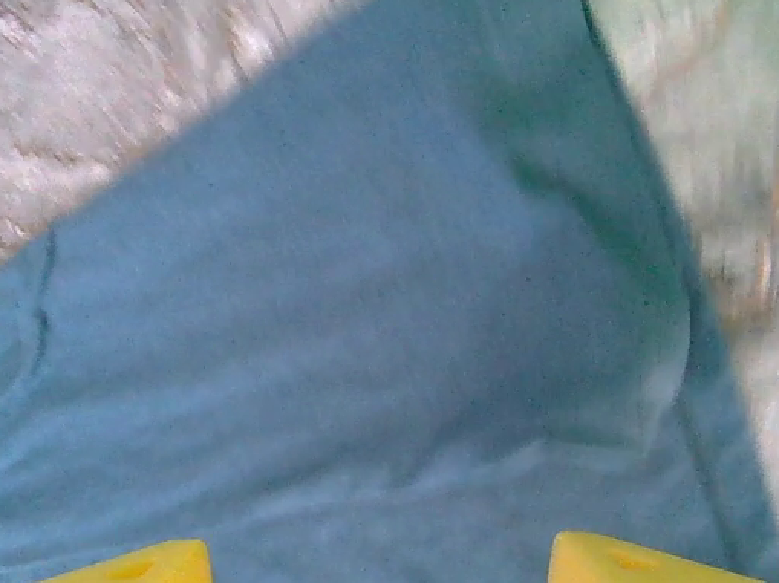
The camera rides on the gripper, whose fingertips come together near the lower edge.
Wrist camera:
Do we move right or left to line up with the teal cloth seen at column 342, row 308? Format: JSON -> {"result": "left"}
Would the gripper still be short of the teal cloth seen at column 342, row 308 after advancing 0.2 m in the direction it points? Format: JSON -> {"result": false}
